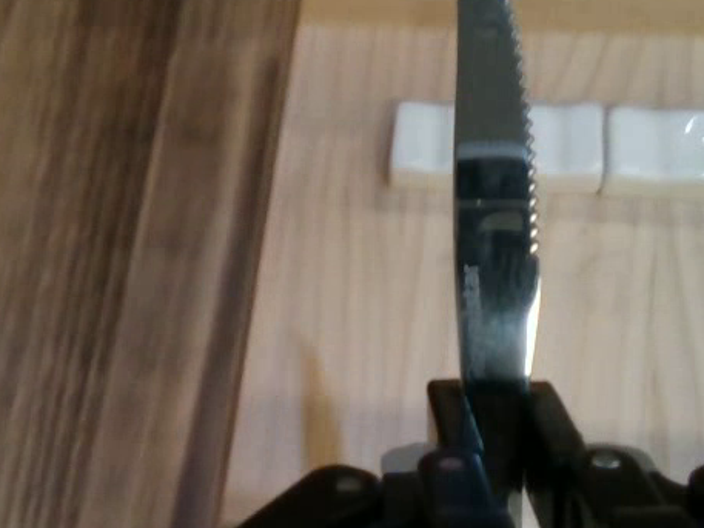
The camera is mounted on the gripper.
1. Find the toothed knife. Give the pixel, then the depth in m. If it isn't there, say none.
(495, 197), 0.168 m
